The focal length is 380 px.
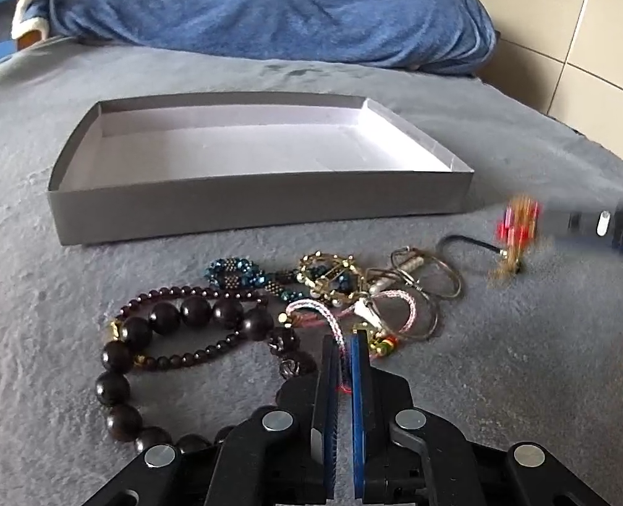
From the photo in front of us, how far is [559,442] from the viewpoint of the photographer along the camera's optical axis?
127 mm

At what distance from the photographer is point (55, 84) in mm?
468

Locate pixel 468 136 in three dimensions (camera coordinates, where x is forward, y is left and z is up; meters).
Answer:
(0.487, -0.218, 0.166)

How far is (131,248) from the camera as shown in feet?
0.657

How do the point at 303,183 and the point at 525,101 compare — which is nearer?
the point at 303,183

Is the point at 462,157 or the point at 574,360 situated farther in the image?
the point at 462,157

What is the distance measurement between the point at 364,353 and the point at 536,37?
1.808 m

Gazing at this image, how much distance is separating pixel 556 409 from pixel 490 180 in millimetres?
277

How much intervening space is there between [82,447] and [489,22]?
127.5 cm

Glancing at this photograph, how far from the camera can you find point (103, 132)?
314 millimetres

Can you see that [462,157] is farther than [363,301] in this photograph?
Yes

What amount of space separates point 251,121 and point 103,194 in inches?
8.73

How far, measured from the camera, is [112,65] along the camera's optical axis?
23.26 inches

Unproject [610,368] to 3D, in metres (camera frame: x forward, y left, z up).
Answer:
(0.162, -0.171, -0.068)

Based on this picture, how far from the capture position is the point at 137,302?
16.7cm

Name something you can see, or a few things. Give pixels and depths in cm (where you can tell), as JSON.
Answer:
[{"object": "dark bead necklace", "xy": [176, 339]}, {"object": "pink-white braided bracelet", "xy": [324, 314]}, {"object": "blue blanket", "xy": [275, 5], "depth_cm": 83.1}, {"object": "open grey box", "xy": [256, 166]}]

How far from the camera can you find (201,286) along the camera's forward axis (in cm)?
18.6

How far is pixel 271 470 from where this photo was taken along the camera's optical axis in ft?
0.216
